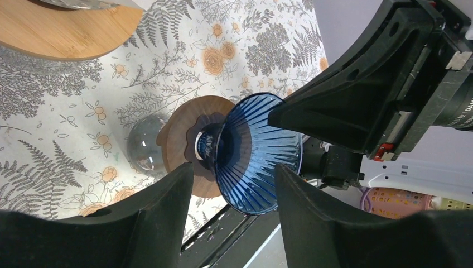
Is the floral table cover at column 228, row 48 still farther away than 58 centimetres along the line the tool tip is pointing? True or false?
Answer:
false
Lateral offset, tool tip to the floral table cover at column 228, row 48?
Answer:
left: 1.4 centimetres
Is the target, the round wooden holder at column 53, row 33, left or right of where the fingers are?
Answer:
left
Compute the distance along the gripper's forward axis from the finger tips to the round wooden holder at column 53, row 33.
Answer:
6.5 centimetres
